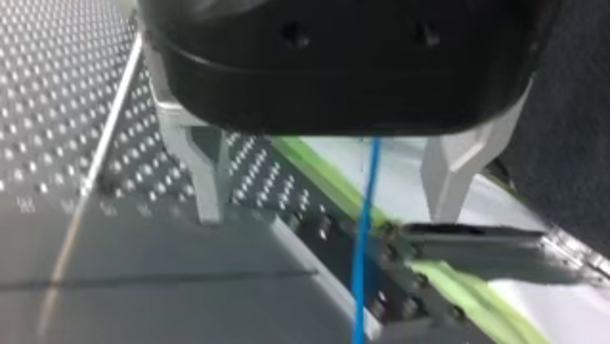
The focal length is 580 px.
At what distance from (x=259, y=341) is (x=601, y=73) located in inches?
22.78

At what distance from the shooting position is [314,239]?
0.357m

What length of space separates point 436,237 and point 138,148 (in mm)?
255

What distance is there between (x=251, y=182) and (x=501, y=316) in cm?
18.7

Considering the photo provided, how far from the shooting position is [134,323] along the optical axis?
0.227 metres

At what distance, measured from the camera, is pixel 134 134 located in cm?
39.1

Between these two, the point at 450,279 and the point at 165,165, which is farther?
the point at 450,279

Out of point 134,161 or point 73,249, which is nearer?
point 73,249

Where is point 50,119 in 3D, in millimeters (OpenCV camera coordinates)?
(-156, -32, 353)

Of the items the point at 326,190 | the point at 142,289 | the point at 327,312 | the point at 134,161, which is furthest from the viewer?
the point at 326,190

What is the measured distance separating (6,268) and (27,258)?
0.011 metres

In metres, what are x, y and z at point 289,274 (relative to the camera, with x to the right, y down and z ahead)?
(-0.008, 0.056, 0.317)

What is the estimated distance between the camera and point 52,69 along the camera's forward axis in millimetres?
429

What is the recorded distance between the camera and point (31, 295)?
21.6 cm

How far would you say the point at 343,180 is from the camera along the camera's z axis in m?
0.502

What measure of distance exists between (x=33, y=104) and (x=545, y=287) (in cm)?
40.7

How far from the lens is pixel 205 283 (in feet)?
0.896

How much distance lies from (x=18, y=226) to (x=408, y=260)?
0.829ft

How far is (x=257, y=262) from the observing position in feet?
1.022

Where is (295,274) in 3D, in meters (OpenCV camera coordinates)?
(-0.005, 0.057, 0.320)

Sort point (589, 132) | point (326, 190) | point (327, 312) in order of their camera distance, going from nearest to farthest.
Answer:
point (327, 312), point (326, 190), point (589, 132)

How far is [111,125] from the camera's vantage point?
296 millimetres

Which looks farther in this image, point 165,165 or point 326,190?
point 326,190
